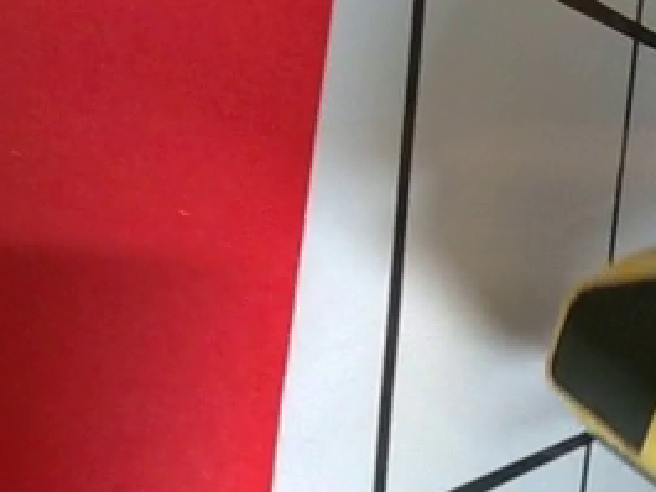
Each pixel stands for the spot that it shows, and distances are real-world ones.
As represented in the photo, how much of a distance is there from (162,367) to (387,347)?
0.170ft

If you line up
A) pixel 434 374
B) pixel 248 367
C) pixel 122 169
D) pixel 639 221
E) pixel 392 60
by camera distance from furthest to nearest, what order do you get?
pixel 639 221, pixel 434 374, pixel 392 60, pixel 248 367, pixel 122 169

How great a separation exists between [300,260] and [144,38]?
4.1 centimetres

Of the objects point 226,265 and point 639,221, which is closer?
point 226,265

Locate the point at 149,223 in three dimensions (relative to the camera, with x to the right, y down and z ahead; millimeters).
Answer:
(-21, -2, 117)

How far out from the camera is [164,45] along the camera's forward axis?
11.7 cm

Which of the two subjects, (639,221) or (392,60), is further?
(639,221)

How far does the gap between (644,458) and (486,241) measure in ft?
0.182

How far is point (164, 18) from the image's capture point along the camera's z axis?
0.116 metres

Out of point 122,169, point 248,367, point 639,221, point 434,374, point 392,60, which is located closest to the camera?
point 122,169

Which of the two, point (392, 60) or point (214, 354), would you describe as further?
point (392, 60)

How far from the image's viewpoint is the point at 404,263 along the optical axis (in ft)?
0.539

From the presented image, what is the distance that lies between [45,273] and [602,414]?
0.087 m

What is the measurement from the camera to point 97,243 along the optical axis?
11.1 centimetres

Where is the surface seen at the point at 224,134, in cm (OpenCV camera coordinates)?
(-1.3, -1.4, 12.6)

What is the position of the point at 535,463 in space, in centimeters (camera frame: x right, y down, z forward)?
(4.8, 5.0, 22.0)

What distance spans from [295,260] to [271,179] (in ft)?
0.042

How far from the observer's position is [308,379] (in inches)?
5.74

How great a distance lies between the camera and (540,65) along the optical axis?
19.9 cm

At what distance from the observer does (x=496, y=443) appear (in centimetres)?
20.1

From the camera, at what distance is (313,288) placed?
14.4 centimetres

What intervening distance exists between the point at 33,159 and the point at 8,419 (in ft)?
0.089

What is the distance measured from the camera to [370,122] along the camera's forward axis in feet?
0.499
